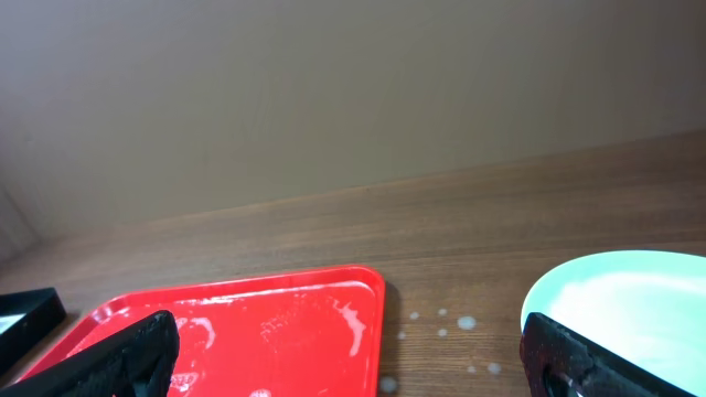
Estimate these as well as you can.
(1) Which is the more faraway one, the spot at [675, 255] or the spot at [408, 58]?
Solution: The spot at [408, 58].
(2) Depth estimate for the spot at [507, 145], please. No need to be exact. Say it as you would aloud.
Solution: Fifty-seven centimetres.
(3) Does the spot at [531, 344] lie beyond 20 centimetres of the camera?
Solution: No.
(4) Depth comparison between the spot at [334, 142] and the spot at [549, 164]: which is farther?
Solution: The spot at [334, 142].
